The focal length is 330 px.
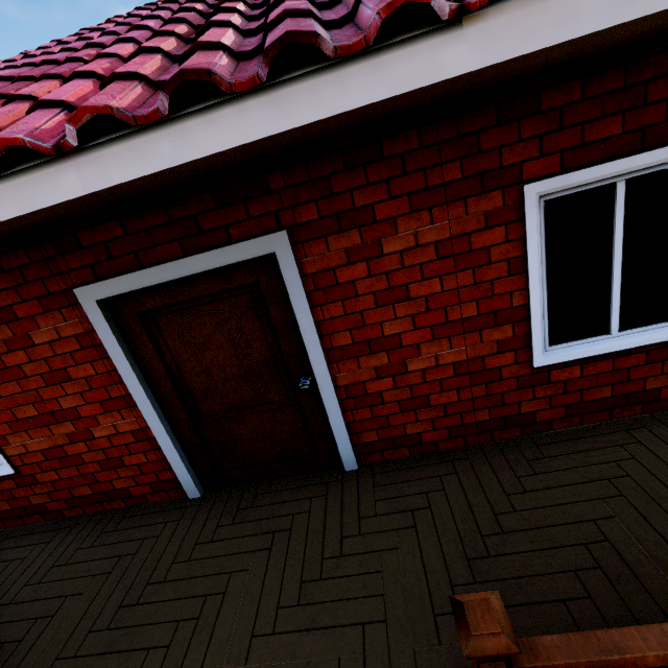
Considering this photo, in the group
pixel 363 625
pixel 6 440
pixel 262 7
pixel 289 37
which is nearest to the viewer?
pixel 289 37

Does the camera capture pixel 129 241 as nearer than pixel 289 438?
Yes

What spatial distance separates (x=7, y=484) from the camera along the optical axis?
11.4 ft

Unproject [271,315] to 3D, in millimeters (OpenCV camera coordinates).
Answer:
(-502, -148, 2699)

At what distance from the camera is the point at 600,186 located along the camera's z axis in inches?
89.0

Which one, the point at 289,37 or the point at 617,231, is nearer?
the point at 289,37

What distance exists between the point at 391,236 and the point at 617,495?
2387mm

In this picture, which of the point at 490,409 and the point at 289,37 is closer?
the point at 289,37

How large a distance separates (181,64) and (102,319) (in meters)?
1.91

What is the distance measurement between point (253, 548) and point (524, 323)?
2.80 m

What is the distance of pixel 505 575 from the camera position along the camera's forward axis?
80.4 inches

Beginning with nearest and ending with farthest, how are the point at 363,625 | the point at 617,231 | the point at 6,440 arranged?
the point at 363,625, the point at 617,231, the point at 6,440

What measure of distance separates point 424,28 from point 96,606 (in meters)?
4.25

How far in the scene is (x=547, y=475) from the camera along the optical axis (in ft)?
8.48

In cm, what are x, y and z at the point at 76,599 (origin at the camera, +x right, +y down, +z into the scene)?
(-205, 212, 266)

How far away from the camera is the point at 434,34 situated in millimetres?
1482

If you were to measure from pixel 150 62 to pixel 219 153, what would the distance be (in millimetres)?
945

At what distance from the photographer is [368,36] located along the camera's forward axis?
1.46 m

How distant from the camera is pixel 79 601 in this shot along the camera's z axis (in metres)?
2.64

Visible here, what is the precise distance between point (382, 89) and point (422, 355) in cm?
184

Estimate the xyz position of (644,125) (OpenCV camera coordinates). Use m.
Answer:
(1.96, -1.31, 2.10)

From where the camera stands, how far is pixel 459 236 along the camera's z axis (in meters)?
2.39

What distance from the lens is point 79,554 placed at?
10.1 feet
